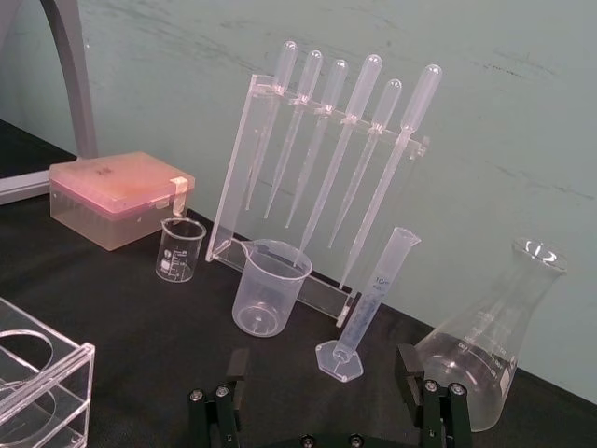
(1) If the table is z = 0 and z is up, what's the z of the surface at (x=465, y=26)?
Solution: Its height is 318 millimetres.
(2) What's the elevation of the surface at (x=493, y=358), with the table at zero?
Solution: It's 61 millimetres up.
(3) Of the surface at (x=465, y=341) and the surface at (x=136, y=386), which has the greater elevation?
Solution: The surface at (x=465, y=341) is higher.
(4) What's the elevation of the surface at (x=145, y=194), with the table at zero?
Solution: Its height is 52 millimetres.
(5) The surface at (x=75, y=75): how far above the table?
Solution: Its height is 126 millimetres.
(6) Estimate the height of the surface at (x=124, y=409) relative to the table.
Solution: Its height is 0 millimetres.
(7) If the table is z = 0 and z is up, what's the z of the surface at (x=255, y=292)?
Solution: Its height is 42 millimetres.
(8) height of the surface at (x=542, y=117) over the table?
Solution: It's 243 millimetres up.
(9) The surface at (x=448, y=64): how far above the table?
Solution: It's 267 millimetres up.
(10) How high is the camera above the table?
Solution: It's 224 millimetres up.
